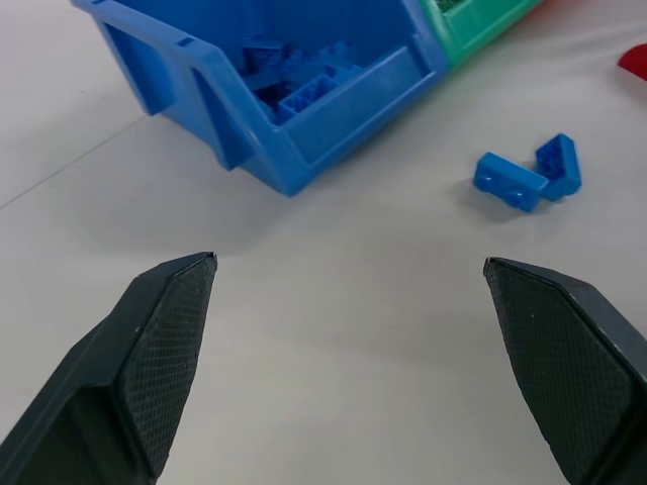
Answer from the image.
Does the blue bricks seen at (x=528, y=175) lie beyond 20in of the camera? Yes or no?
No

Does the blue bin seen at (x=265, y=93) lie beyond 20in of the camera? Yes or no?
No

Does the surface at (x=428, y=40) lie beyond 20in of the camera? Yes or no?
No

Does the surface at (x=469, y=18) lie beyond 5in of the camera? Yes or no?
Yes

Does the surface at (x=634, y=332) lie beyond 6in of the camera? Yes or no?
No

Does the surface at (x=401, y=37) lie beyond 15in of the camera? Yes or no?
No

